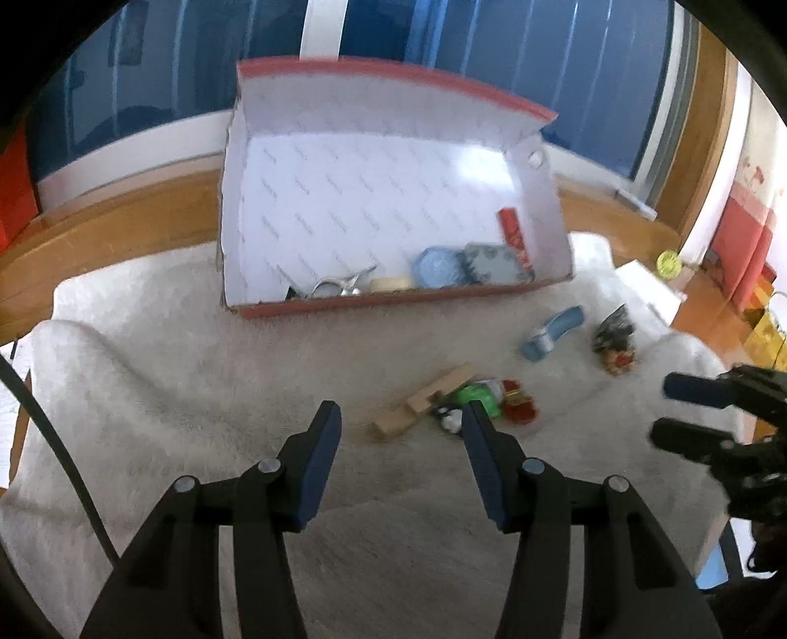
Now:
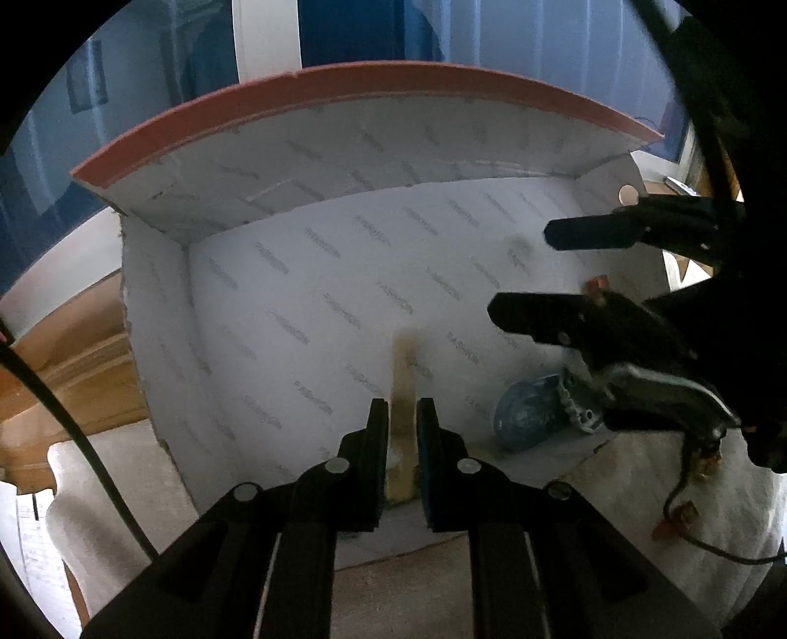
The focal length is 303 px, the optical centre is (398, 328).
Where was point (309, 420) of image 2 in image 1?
[297, 239]
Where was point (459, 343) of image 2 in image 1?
[399, 218]
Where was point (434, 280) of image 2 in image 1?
[389, 183]
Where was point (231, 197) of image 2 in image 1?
[290, 114]
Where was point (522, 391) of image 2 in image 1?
[438, 254]
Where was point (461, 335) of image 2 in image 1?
[400, 214]
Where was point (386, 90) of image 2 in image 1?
[376, 75]
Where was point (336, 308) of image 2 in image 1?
[329, 184]
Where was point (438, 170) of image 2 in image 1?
[403, 129]
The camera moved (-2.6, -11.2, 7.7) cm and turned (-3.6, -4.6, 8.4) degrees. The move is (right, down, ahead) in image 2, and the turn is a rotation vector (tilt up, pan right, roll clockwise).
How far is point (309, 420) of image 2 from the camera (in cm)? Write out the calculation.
In image 1: (297, 239)
Lens distortion: too large to triangulate
Depth ~ 13.3 cm
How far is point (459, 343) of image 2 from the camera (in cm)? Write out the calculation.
In image 1: (399, 218)
Lens distortion: small
With the camera's turn undone = (399, 218) rotated by (3.6, 4.6, -8.4) degrees = (406, 195)
Parallax in y = 195 - 343 = -148 px
Pixels from centre = 195 - 328 = -133 px
Depth = (focal length * move down - pixels from centre * move ahead) / parallax = (303 * (-11.2) - (-133) * 7.7) / (-148) = (-3393.6 - (-1024.1)) / (-148) = -2369.5 / (-148) = 16.0 cm
